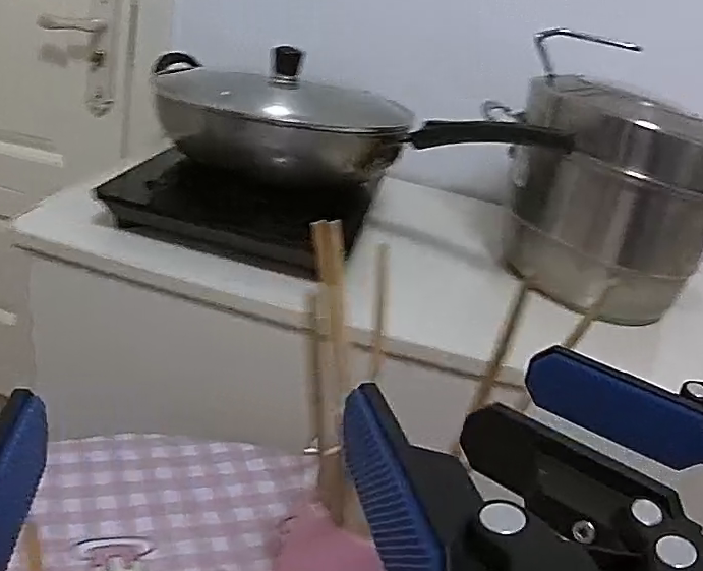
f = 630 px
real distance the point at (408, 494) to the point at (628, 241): 61.3 cm
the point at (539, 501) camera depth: 12.2 cm
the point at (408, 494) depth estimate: 9.2 cm
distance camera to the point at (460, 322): 61.0 cm
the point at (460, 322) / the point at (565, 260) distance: 15.6 cm
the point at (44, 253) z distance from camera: 58.8 cm
